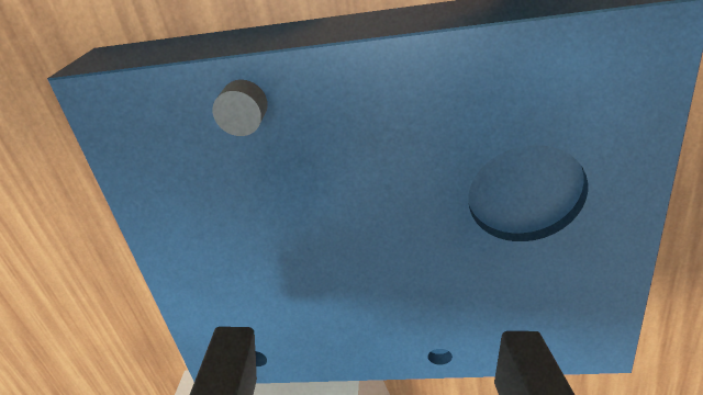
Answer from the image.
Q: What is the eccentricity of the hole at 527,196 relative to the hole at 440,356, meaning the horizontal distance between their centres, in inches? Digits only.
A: 3
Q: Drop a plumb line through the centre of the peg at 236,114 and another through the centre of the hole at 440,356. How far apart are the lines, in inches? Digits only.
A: 4
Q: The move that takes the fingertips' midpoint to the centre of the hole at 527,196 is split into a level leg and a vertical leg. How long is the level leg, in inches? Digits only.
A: 2
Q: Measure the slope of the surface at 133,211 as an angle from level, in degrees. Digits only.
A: 0
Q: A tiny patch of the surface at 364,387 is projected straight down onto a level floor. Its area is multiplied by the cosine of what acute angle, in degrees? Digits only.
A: 90
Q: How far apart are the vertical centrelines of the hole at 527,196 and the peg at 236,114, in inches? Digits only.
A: 3
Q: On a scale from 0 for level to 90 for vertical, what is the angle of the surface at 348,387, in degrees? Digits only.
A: 90
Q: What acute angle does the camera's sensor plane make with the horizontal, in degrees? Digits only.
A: 34
